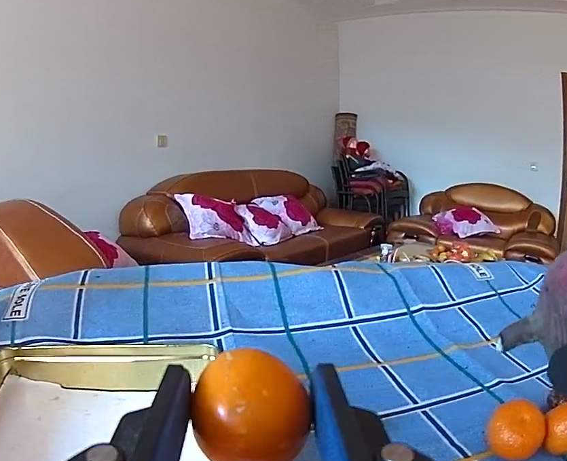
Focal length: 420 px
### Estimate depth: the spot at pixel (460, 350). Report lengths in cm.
41.7cm

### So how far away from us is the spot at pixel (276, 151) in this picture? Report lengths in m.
3.970m

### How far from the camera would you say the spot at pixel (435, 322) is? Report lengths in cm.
47.2cm

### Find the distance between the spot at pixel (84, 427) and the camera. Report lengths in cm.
26.1cm

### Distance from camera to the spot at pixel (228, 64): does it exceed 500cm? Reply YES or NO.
NO

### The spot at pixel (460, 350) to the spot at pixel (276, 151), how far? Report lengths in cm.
367.2cm

